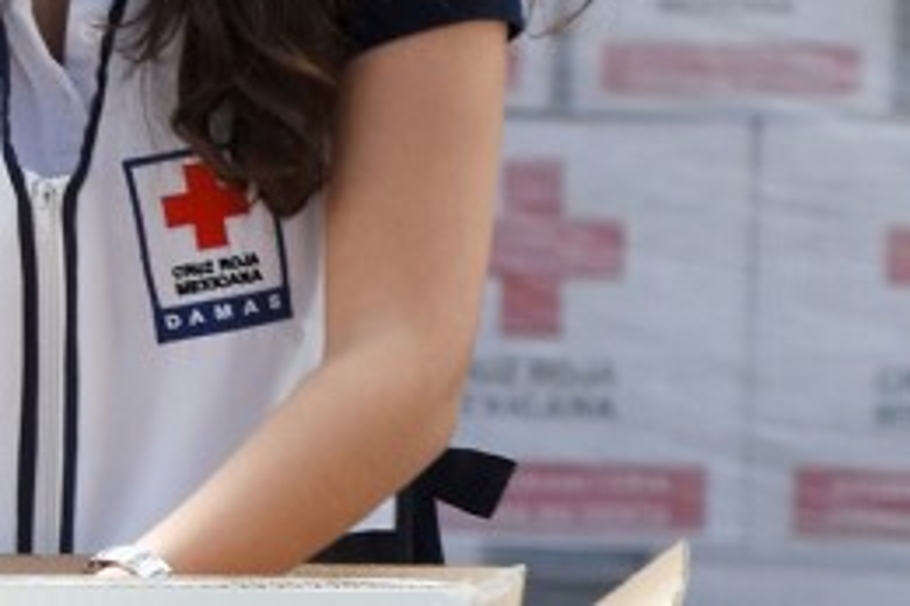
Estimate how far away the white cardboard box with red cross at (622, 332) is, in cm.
687.5
